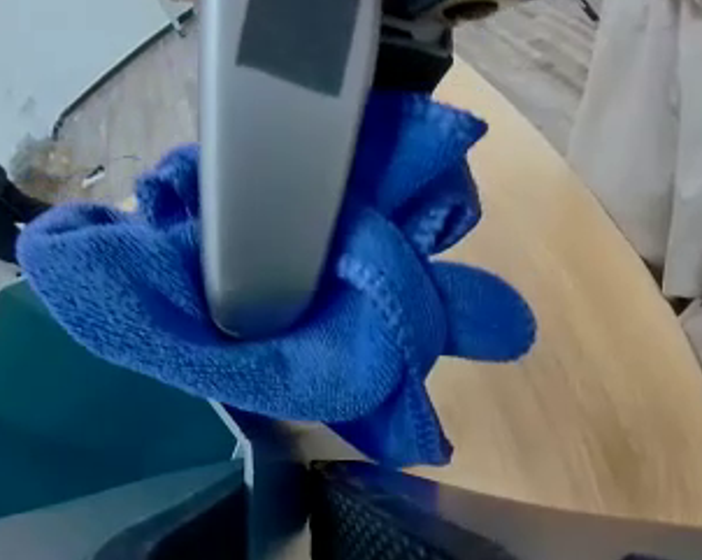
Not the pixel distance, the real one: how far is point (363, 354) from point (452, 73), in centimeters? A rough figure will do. 57 cm
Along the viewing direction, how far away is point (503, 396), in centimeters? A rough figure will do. 34 cm
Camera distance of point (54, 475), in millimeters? 163 mm
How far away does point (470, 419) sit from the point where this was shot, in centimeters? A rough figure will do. 34 cm
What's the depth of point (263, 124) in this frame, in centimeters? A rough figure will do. 8 cm
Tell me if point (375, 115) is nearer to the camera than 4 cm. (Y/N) N
